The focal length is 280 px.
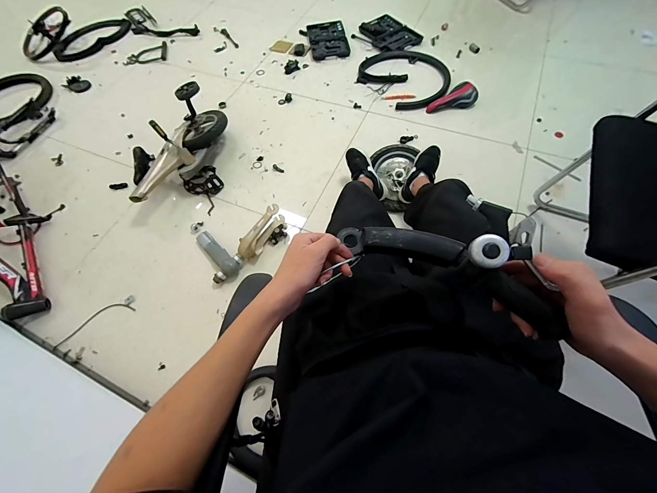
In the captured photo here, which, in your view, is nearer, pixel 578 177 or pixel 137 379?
pixel 137 379

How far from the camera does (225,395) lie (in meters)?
0.280

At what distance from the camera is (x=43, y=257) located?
45.16 inches

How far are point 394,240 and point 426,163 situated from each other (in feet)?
2.741

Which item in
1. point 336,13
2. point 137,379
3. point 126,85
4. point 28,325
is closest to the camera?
point 137,379

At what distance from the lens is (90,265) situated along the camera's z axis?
1.136 m

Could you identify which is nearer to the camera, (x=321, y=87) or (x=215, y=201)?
(x=215, y=201)

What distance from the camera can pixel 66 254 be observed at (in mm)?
1166

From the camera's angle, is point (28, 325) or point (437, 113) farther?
point (437, 113)

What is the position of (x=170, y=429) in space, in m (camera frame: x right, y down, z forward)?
(-0.139, 0.160, 0.245)

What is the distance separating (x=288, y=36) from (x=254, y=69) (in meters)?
0.352

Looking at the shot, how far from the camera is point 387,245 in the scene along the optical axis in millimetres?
360

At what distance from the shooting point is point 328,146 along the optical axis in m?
1.361

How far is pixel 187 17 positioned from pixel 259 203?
177.3 centimetres

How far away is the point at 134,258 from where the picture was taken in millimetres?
1133

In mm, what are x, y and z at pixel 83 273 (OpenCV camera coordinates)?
(-982, 107, 1122)

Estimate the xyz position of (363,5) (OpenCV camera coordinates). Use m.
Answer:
(0.242, -1.658, 1.920)

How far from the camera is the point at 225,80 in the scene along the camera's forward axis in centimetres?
164.7

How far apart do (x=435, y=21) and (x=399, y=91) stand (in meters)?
0.703

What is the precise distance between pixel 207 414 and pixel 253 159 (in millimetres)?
1270

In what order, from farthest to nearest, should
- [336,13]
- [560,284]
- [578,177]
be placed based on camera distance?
[336,13] > [578,177] > [560,284]

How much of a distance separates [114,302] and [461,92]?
5.956ft

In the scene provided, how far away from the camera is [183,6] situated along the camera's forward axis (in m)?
2.044
